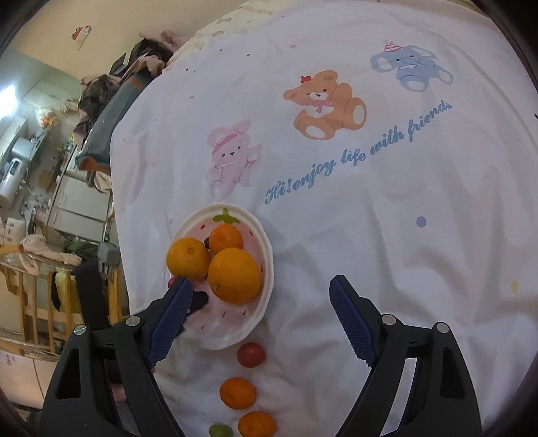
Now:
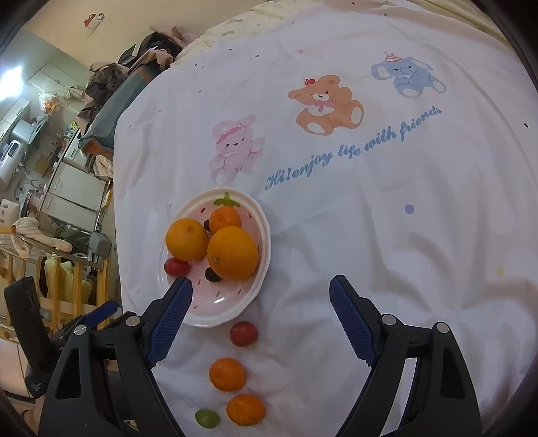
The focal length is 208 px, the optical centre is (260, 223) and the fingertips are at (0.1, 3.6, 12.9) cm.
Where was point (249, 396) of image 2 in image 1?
[259, 414]
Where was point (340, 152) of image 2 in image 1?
[344, 159]
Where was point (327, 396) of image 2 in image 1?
[336, 413]
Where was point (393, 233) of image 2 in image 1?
[404, 248]
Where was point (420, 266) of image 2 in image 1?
[432, 283]
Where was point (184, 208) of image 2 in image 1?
[184, 225]
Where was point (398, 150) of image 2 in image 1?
[407, 152]
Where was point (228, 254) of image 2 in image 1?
[228, 281]
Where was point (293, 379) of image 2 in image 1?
[302, 398]
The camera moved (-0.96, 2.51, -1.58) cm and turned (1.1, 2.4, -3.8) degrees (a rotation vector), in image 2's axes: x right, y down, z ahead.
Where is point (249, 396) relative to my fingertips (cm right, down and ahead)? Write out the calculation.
Same point in image 1: (259, 414)
Lens distortion: too large to triangulate
Estimated depth ~ 17.0 cm
Right of the camera ~ -1.3 cm
Down from the camera ~ 19.2 cm
Offset = (right, down, depth) - fingertips = (-1.3, 19.2, 17.0) - (0.1, 3.6, 12.9) = (-1.4, 15.6, 4.1) cm
Is that point where the fingertips would close? no
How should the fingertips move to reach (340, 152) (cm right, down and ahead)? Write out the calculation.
Same point in image 1: (344, 159)
Lens distortion: too large to triangulate
Estimated depth ~ 23.2 cm
Right of the camera ~ 9.9 cm
Down from the camera ~ -8.7 cm
Offset = (right, down, depth) - fingertips = (9.9, -8.7, 23.2) - (0.1, 3.6, 12.9) = (9.8, -12.3, 10.3) cm
Is that point where the fingertips would close? no
